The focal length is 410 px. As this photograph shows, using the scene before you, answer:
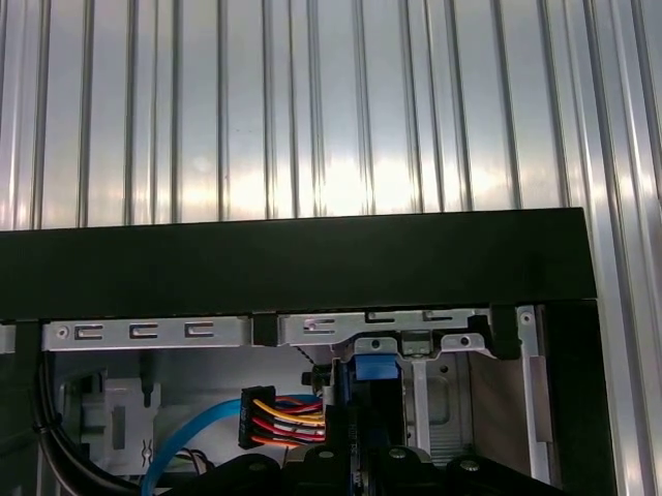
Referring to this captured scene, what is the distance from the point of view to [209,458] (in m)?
0.32

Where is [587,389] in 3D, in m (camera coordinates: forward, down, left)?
(0.146, 0.049, -0.092)

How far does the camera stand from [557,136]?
340mm

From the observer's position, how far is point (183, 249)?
0.516ft

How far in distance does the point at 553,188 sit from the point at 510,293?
0.747 feet

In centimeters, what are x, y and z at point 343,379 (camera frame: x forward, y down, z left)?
(17.3, 5.4, -0.5)

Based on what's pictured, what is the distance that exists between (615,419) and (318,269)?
11.78 inches

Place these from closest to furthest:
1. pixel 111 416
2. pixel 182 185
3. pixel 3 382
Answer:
1. pixel 3 382
2. pixel 111 416
3. pixel 182 185

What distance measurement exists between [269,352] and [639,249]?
12.16 inches

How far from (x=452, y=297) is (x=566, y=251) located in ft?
0.15

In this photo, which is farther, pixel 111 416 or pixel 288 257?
pixel 111 416

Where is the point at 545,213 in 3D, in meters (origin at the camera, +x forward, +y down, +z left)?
(0.155, -0.015, -0.082)

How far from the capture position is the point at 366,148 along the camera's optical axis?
343 millimetres

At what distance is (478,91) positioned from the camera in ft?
1.14

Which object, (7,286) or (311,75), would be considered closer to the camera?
(7,286)

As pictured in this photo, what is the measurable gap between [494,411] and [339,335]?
154 millimetres

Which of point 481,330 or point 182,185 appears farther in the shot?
point 182,185

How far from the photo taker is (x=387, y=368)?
0.535 ft

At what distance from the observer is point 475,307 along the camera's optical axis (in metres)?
0.16

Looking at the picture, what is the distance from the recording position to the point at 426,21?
0.35m

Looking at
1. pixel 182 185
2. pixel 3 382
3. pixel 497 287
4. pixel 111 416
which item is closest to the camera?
pixel 497 287

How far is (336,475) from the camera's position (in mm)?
93

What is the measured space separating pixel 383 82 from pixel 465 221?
0.774 ft
